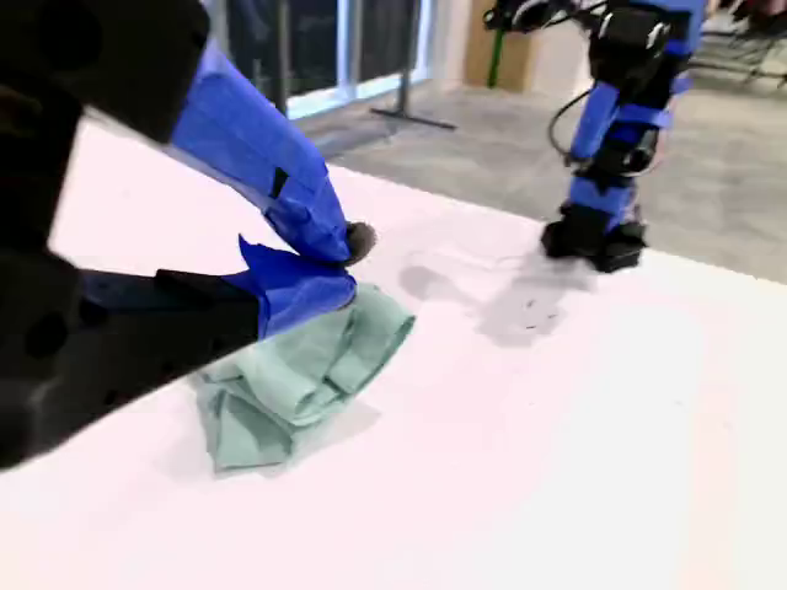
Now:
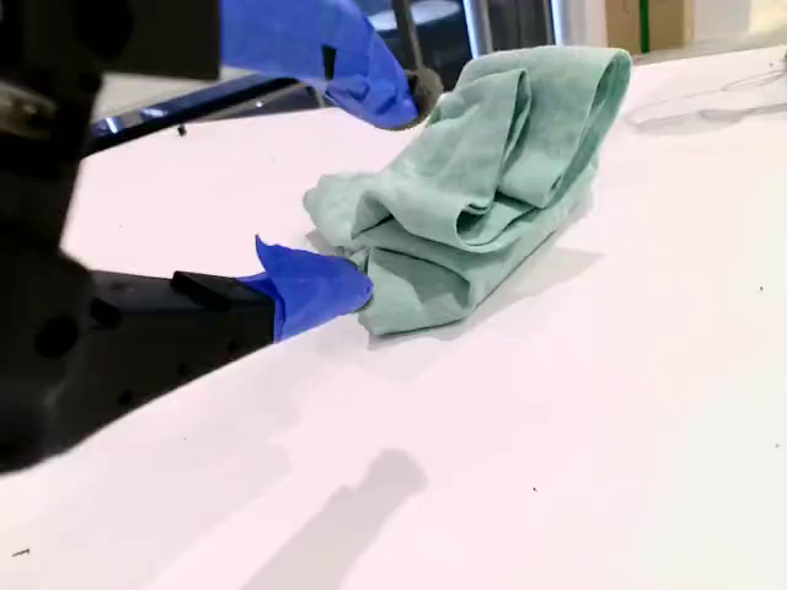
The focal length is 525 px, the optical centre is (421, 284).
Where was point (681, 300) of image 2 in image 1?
[469, 368]
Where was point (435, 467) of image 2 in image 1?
[305, 499]
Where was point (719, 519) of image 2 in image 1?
[452, 529]
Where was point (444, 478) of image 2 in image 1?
[310, 507]
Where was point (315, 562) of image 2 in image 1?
[229, 566]
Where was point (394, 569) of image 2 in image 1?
[279, 568]
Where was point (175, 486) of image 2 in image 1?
[116, 513]
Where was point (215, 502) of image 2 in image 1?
[151, 526]
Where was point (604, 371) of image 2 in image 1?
[414, 425]
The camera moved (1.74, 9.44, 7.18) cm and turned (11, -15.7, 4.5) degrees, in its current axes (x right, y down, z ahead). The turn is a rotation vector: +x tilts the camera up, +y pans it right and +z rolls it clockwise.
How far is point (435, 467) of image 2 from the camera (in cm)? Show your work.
Match in image 1: (305, 499)
Lens distortion: too large to triangulate
Estimated depth ≈ 14.4 cm
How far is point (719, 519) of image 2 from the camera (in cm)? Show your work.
Match in image 1: (452, 529)
Lens distortion: too large to triangulate
Estimated depth ≈ 11.5 cm
